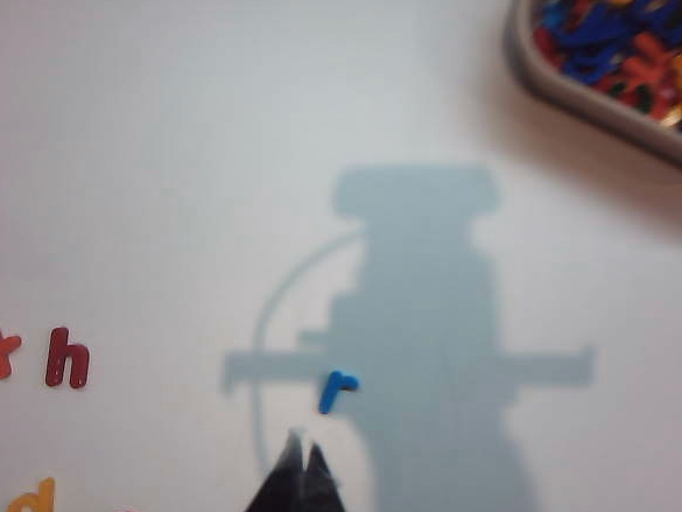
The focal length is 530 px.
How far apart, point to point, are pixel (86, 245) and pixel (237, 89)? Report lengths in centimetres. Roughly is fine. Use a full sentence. The estimated distance from pixel (237, 89) to pixel (86, 245) is 13 cm.
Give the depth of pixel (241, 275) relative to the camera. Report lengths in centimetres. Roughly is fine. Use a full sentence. Along the camera's viewing axis, pixel (241, 275) is 31 cm out.
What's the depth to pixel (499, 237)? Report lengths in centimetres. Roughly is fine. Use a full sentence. Along the camera's viewing axis, pixel (499, 237) is 30 cm out.
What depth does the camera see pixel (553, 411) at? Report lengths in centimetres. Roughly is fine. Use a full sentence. The depth of pixel (553, 411) is 29 cm.
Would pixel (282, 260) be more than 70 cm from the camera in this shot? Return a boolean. false
